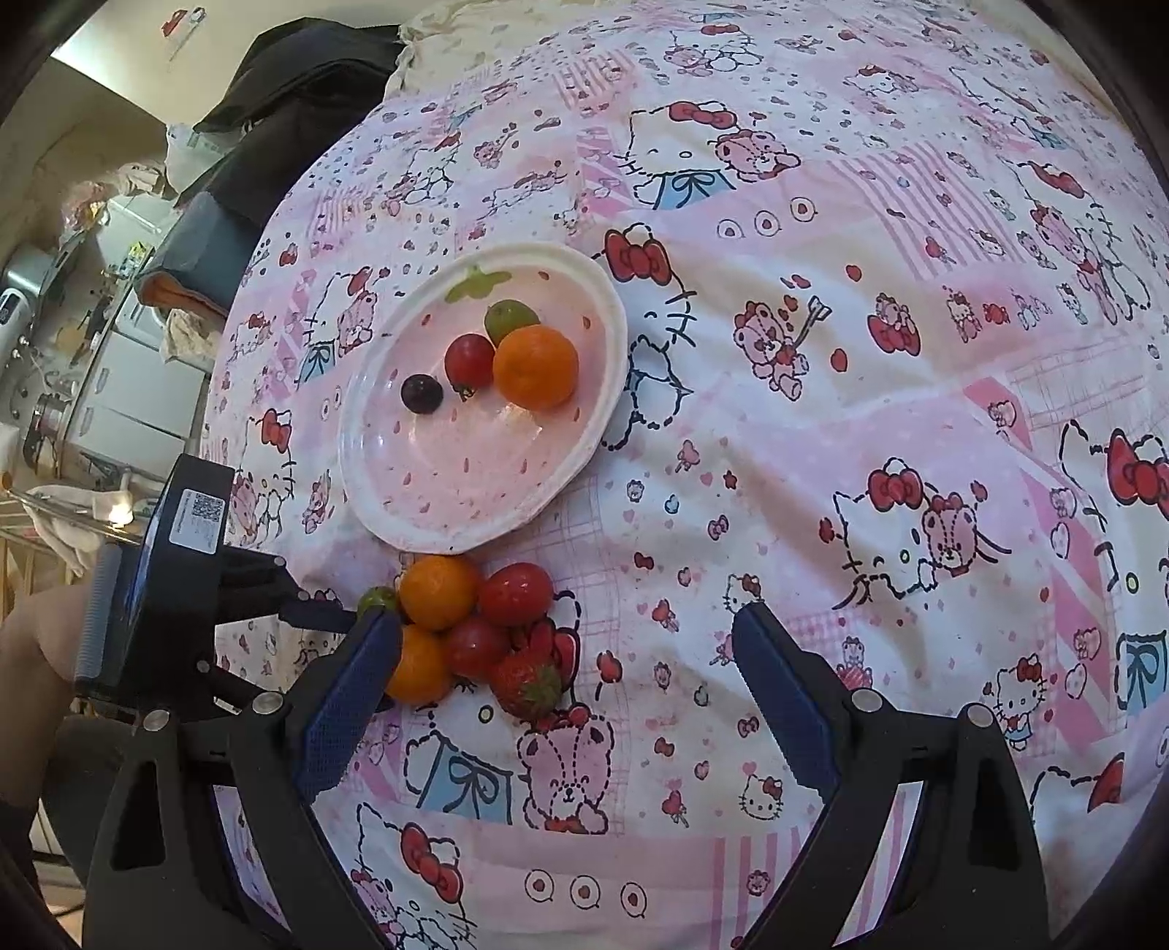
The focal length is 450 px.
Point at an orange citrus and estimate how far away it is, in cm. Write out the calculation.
Position in the image: (538, 364)
Opposite edges: (535, 324), (535, 411)
Apparent size = 411 - 324 = 87 px
Real size ≈ 4.4 cm
Distance from the camera = focal length · real size / apparent size = 450 · 4.4 / 87 = 22.8 cm
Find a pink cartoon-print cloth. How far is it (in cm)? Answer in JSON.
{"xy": [882, 248], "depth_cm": 15.6}
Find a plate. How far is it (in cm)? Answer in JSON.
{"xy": [452, 479], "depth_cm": 25.8}
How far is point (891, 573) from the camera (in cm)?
12.6
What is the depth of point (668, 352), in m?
0.211
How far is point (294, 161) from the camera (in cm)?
55.5
